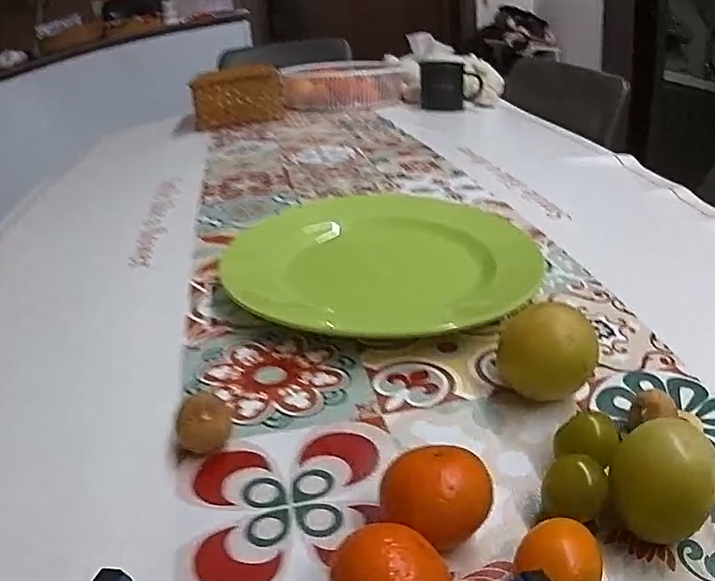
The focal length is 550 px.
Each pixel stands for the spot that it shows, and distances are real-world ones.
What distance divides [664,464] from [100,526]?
232 mm

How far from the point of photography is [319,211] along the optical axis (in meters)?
0.453

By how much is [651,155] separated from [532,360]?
2.108m

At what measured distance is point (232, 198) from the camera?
0.567 meters

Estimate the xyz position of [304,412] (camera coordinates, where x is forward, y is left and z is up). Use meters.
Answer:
(0.262, 0.026, -0.059)

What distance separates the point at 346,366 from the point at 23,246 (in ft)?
1.448

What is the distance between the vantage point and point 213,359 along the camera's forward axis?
0.306m

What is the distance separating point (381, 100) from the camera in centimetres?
104.8

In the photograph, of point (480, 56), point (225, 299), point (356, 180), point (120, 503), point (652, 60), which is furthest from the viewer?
point (480, 56)

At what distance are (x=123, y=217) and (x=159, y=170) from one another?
189 millimetres

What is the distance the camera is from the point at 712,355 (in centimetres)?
30.1

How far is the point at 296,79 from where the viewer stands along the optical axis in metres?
1.030

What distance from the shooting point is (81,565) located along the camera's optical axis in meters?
0.182

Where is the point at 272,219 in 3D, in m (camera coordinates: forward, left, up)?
(0.435, 0.067, 0.058)

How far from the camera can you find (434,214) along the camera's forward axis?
44.7 cm

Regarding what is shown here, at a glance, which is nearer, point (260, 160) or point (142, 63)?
point (260, 160)

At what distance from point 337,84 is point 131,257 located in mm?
674

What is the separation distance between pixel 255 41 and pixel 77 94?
2.269 feet

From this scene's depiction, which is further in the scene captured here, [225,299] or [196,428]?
[225,299]

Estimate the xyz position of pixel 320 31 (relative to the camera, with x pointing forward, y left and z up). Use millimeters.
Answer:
(2319, 146, 1205)

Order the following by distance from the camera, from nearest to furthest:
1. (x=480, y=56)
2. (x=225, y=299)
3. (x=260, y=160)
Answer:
1. (x=225, y=299)
2. (x=260, y=160)
3. (x=480, y=56)

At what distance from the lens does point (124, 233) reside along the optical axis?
51.2cm

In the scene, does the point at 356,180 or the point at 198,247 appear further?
the point at 356,180
